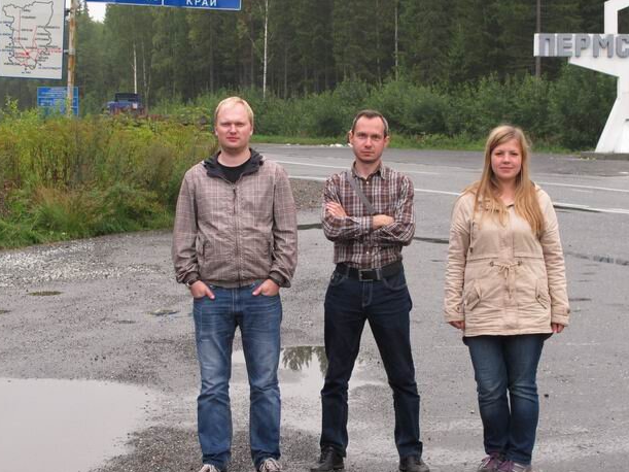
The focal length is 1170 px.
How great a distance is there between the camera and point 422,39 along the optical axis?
75708 millimetres

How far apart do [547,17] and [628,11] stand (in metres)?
4.58

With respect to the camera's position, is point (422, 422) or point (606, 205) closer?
point (422, 422)

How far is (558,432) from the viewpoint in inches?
242

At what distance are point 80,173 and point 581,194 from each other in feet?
31.0

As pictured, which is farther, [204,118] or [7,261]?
[204,118]

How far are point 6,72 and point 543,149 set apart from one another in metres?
23.3

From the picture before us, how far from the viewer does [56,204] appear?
16368mm

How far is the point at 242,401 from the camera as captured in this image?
22.8 feet

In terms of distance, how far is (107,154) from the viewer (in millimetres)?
17704

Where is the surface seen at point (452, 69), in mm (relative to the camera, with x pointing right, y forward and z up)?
(8438, 71397, 10175)

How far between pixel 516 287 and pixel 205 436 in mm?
1616

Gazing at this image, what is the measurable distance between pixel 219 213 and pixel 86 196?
11349mm

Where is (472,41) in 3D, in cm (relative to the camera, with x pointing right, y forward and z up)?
(958, 7090, 1180)

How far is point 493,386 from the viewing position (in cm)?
550

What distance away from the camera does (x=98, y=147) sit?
1760 cm

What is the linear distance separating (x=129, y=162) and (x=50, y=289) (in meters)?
6.60

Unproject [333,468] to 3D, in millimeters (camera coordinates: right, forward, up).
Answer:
(87, 5518, -1092)

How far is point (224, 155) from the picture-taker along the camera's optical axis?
5732 millimetres

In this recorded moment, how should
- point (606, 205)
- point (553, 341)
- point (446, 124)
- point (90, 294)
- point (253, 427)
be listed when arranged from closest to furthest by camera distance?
point (253, 427) < point (553, 341) < point (90, 294) < point (606, 205) < point (446, 124)

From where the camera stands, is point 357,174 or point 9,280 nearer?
point 357,174

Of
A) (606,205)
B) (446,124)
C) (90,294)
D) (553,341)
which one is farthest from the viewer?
(446,124)

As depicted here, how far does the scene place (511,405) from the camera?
5536 mm
